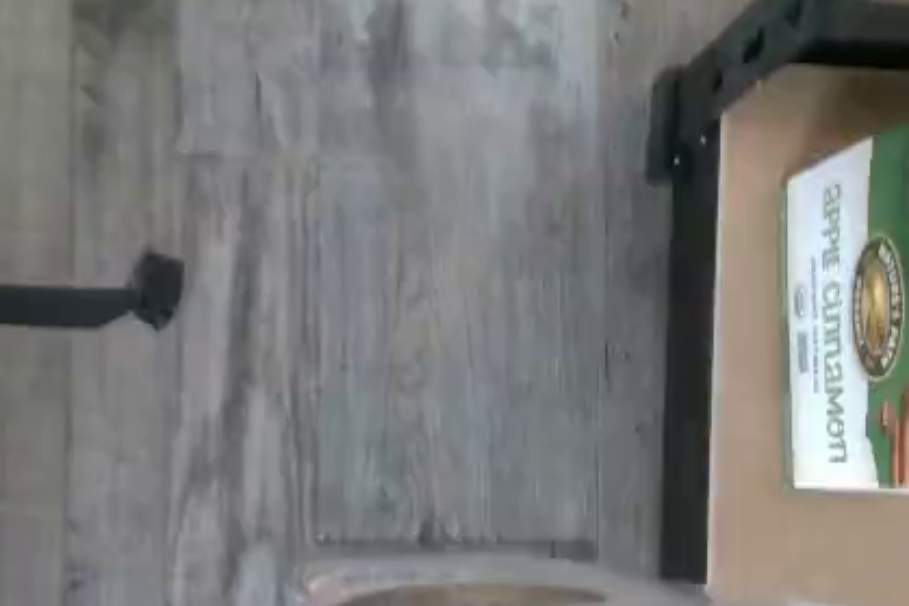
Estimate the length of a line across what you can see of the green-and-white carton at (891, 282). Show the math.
Actual size ~ 12.0 cm
Opposite edges: (891, 131), (891, 487)
Size in the image = 487 - 131 = 356 px
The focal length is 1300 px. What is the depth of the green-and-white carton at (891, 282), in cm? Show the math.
Depth = focal length * actual size / size in the image = 1300 * 12.0 / 356 = 43.8 cm
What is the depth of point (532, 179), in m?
0.617
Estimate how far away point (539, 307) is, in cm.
61.5
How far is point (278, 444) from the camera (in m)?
0.609
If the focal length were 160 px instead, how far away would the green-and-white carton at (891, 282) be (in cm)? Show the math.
Depth = focal length * actual size / size in the image = 160 * 12.0 / 356 = 5.4 cm
